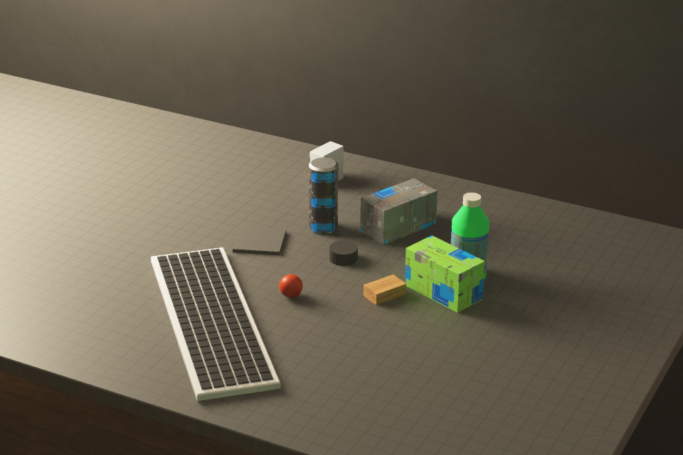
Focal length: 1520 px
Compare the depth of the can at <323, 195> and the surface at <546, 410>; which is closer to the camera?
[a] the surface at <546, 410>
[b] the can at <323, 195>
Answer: a
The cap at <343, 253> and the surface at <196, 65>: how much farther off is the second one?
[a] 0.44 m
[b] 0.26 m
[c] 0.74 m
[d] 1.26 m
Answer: c
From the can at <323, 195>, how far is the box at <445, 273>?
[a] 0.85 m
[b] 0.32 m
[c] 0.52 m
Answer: b
